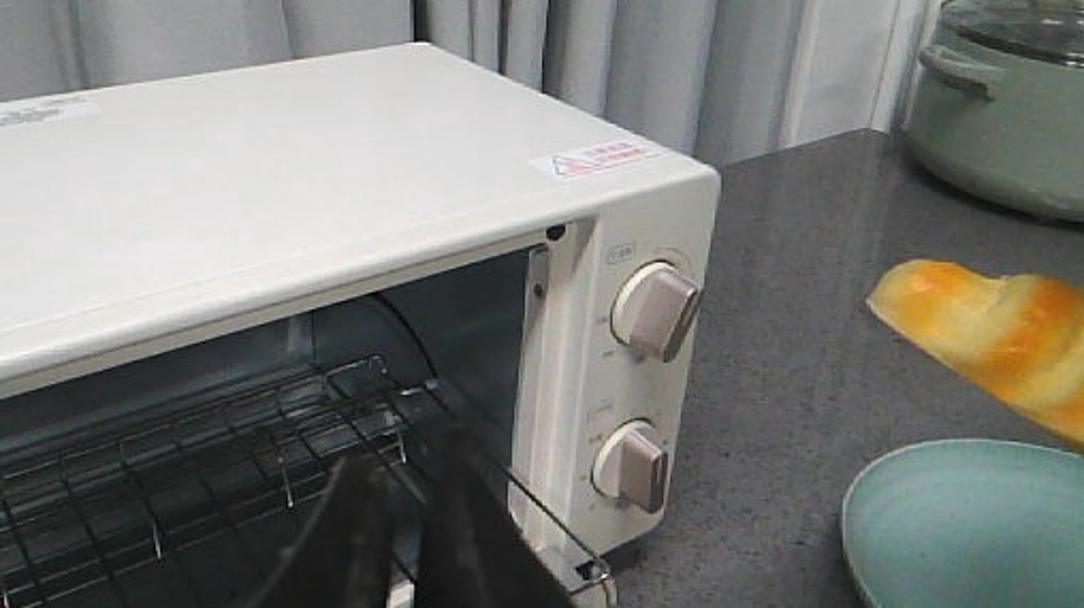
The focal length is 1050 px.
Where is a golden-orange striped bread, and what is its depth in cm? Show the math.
Pixel: (1010, 331)
Opposite edges: (975, 383), (1040, 275)
Span in the image = √((1040 − 975)² + (383 − 275)²) = 126 px
Real span ≈ 3.9 cm
Distance from the camera = focal length × real span / span in the image = 1050 × 3.9 / 126 = 32.5 cm
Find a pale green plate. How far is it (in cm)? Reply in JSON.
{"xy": [967, 534], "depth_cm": 50.4}
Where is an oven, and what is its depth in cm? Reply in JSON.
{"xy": [65, 350], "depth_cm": 27.5}
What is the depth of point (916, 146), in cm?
92.8
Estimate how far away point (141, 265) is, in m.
0.31
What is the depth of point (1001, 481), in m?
0.52
